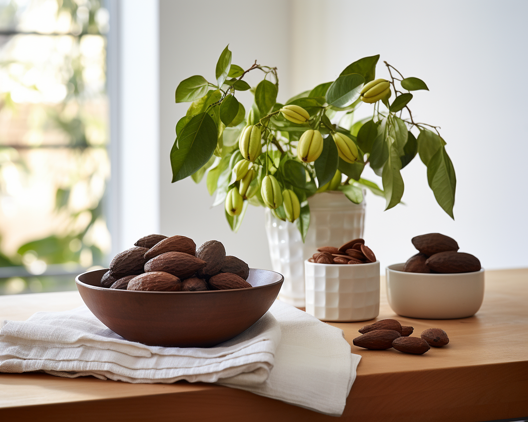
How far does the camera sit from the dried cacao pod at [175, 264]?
Approximately 93.2 centimetres

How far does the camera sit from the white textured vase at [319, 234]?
Approximately 125.4 centimetres

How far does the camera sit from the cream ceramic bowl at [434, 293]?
Approximately 112.9 centimetres

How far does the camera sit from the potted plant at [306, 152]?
Approximately 112.6 centimetres

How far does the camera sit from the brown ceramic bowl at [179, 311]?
Approximately 89.9 centimetres

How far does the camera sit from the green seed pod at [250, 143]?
Approximately 114.1 centimetres

